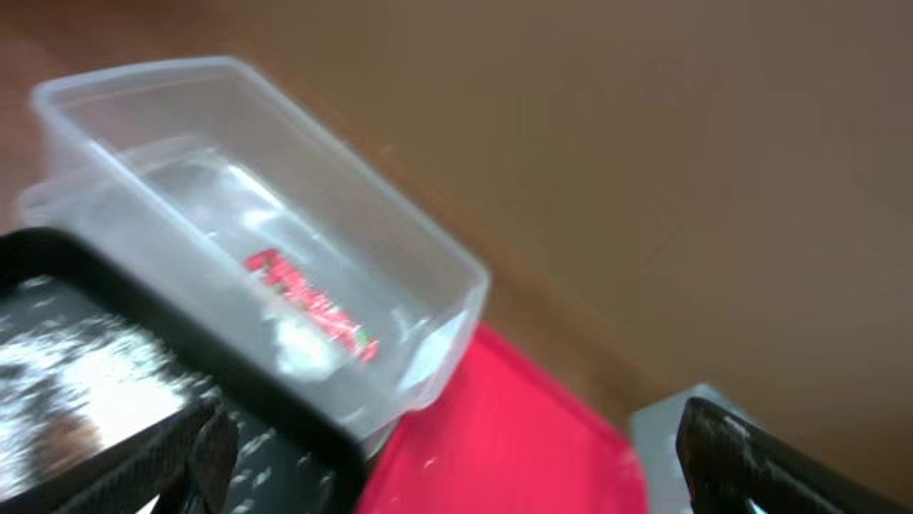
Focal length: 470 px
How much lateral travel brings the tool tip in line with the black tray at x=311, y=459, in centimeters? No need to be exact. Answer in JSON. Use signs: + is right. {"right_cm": -11}
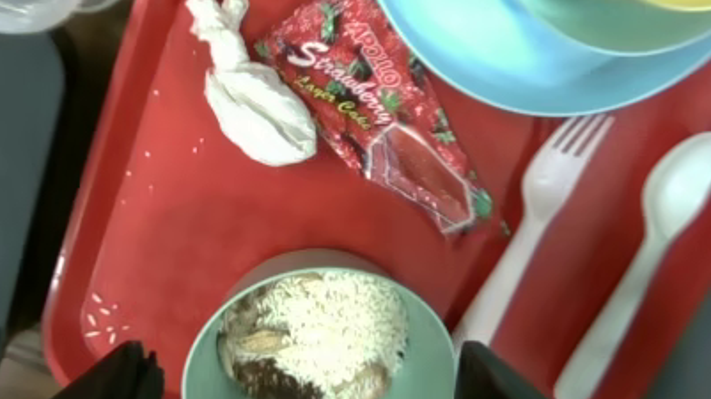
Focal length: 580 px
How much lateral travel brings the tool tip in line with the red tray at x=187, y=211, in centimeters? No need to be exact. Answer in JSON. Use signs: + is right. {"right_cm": -6}
